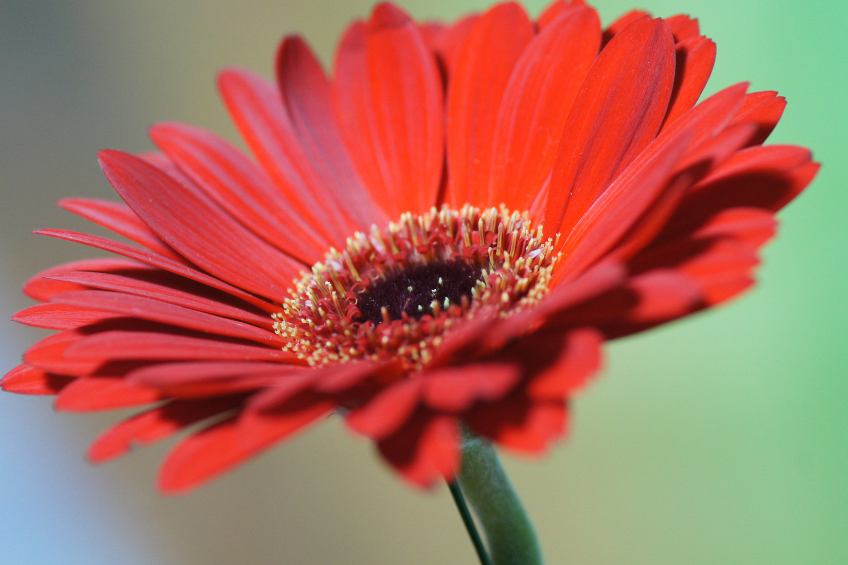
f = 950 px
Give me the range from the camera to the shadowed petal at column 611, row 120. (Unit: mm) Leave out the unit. 103
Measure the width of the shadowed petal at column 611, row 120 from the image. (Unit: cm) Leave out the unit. 1
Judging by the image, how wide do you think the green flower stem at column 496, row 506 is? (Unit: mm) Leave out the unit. 6
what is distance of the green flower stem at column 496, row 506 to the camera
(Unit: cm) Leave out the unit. 9
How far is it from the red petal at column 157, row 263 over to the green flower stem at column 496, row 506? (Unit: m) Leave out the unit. 0.04
